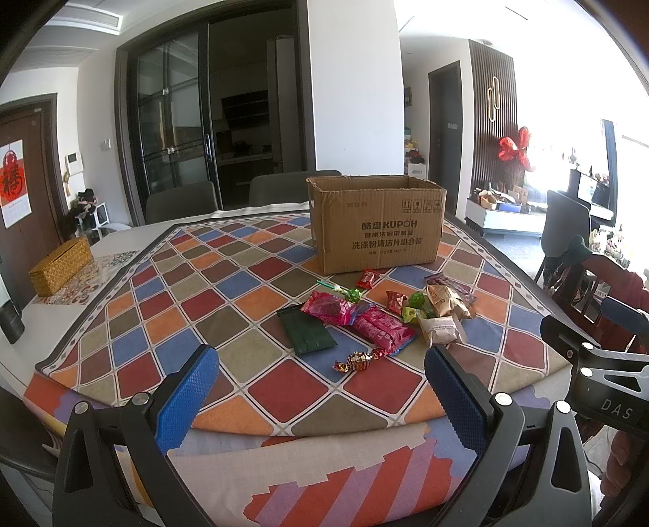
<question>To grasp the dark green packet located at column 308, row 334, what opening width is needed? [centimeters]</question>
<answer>4.9 cm</answer>
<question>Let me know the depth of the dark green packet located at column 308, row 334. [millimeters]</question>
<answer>309 mm</answer>
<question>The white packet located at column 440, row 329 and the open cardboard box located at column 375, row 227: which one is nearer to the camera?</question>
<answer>the white packet</answer>
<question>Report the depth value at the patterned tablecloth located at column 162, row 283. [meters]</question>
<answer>0.449 m</answer>
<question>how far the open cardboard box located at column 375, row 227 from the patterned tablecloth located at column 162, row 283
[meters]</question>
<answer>0.437 m</answer>
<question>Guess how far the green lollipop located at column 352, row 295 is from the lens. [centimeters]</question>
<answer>35.7 cm</answer>
